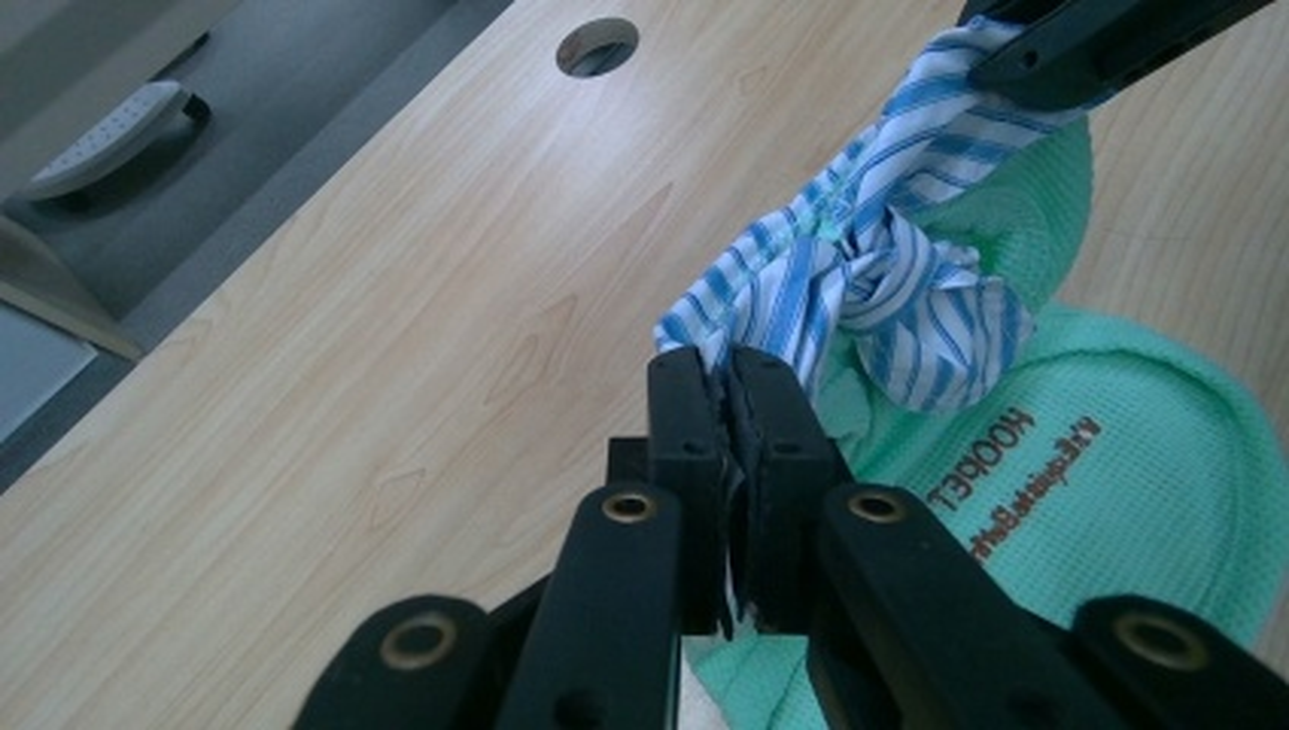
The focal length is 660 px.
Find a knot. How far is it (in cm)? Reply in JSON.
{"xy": [889, 266], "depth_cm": 11.0}
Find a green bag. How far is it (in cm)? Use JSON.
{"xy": [1123, 488], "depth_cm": 20.6}
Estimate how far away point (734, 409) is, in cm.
9.3
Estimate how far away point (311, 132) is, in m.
1.35
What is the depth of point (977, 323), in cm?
12.9
